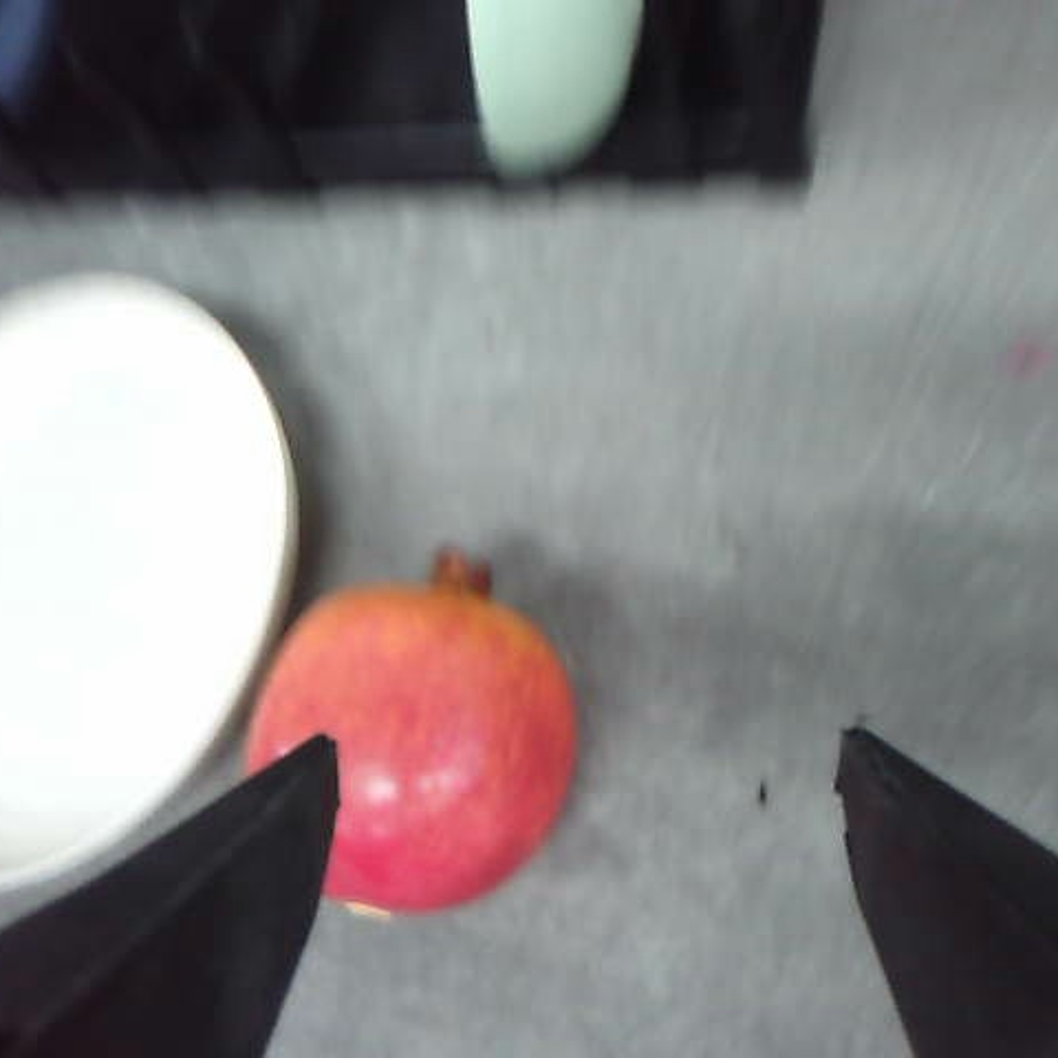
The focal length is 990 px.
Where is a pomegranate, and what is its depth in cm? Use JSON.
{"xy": [437, 688], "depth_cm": 21.4}
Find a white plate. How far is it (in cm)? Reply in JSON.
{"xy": [84, 501], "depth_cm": 35.0}
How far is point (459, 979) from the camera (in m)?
0.263
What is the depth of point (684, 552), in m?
0.274
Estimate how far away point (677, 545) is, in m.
0.275
